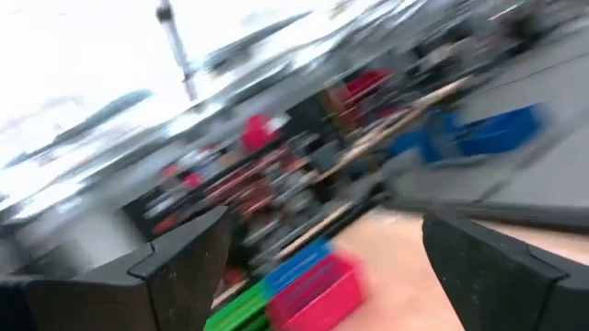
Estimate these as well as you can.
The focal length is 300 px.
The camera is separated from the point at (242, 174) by 2.38 meters.
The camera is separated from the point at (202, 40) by 3.39 meters.
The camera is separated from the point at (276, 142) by 2.45 meters.
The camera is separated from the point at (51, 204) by 3.39 meters.
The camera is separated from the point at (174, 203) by 2.59 meters.
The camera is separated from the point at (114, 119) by 3.44 meters.
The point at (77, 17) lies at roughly 2.66 meters from the camera.
